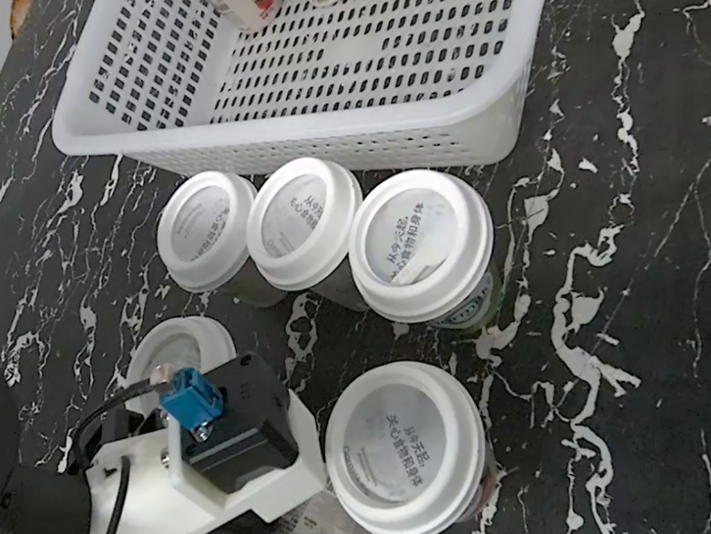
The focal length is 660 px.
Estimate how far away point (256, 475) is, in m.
0.248
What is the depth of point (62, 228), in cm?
60.8
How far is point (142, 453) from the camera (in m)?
0.247
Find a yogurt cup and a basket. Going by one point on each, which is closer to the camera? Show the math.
Yogurt cup: pixel (306, 203), depth: about 36.5 cm
Basket: pixel (384, 80), depth: about 45.7 cm
Depths: 36.5 < 45.7
Closer: yogurt cup
